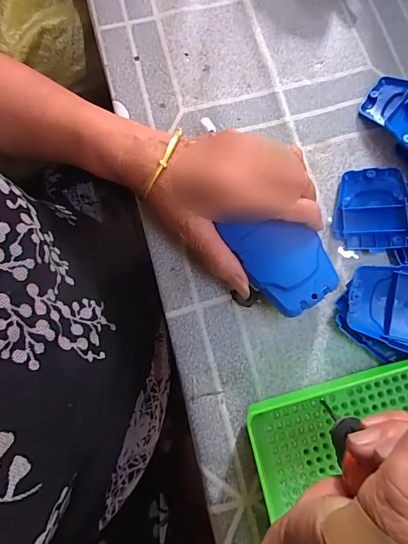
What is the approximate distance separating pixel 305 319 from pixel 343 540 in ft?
0.53

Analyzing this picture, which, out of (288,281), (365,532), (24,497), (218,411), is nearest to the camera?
(365,532)

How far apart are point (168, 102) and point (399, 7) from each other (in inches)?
9.30

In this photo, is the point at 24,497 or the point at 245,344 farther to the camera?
the point at 245,344

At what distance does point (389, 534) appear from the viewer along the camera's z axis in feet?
0.41

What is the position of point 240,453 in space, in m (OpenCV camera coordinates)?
(0.029, 0.125, 0.276)

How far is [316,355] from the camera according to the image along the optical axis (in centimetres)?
28.1

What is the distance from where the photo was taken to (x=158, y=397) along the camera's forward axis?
14.21 inches

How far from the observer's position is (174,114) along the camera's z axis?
0.31m

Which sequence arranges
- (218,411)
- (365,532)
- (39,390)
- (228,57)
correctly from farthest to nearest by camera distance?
(228,57)
(218,411)
(39,390)
(365,532)

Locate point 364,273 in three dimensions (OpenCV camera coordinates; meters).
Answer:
(0.122, 0.000, 0.268)

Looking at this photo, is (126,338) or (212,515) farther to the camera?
(126,338)

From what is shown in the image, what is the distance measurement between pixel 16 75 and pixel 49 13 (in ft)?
0.46

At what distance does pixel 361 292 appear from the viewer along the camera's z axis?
268 millimetres

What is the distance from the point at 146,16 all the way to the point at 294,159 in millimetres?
213

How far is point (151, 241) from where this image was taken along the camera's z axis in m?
0.30

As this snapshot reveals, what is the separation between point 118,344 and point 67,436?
0.276ft

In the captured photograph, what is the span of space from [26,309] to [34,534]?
0.359 feet

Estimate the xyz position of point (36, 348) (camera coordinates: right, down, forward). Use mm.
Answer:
(-91, 40, 225)

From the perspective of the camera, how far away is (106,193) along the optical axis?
17.69 inches

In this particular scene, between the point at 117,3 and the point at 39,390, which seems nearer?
the point at 39,390

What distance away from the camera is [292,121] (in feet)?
0.99

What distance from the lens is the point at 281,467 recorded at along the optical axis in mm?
263
